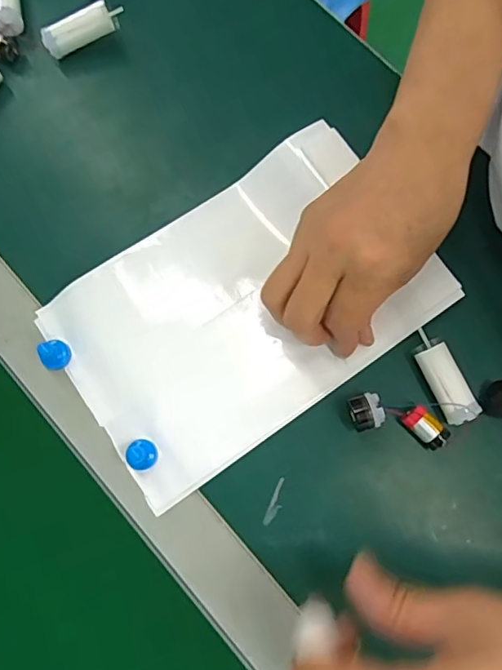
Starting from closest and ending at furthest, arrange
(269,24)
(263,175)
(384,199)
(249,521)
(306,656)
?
(306,656) < (384,199) < (249,521) < (263,175) < (269,24)

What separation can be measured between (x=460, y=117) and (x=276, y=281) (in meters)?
0.13

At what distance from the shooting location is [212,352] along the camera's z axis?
36.1 cm

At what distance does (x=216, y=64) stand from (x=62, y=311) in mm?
217

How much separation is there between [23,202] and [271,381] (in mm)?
213

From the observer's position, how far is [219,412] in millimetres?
349

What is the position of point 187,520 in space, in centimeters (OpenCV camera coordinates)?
(-3.9, 11.3, 33.2)

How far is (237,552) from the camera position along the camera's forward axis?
0.33m

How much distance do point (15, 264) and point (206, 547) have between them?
222 millimetres

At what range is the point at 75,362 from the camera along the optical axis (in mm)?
352

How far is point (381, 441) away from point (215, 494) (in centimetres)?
10.9

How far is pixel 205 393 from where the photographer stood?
1.161 ft

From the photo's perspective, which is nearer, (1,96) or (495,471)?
(495,471)

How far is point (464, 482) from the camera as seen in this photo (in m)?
0.34

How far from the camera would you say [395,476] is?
1.108 ft

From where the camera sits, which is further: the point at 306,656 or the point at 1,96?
the point at 1,96

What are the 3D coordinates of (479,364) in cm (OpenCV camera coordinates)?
(14.5, 1.9, 34.3)

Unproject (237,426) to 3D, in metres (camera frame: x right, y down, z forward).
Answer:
(-0.009, 0.058, 0.345)

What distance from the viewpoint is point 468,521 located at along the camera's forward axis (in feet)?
1.08

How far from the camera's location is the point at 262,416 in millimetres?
344

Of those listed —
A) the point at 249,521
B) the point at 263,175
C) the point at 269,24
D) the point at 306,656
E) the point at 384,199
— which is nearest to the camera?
the point at 306,656

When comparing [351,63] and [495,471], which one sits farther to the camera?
[351,63]

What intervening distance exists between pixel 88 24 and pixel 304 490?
1.149 ft
